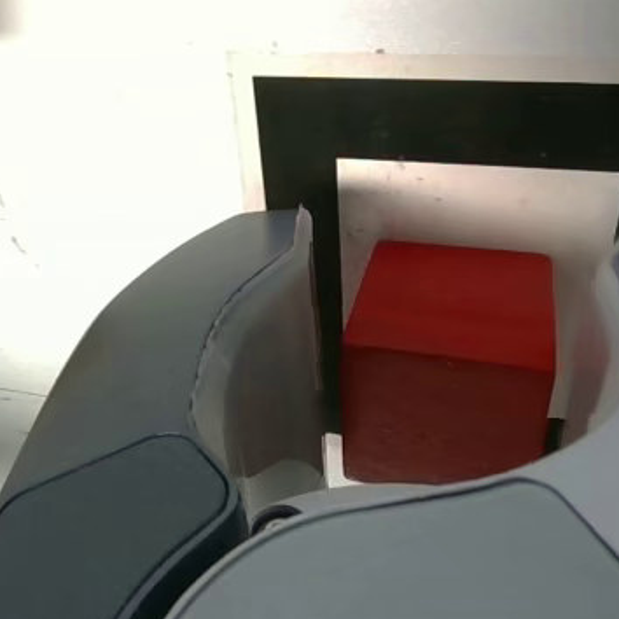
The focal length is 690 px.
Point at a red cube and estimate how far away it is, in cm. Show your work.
Position in the image: (450, 340)
Edge pixels: (343, 361), (555, 361)
Size in the image = 555 - 343 = 212 px
True size: about 3.9 cm
Depth = focal length * true size / size in the image = 690 * 3.9 / 212 = 12.7 cm
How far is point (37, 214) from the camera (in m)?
0.188
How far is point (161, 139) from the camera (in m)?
0.164
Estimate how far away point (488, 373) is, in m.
0.127
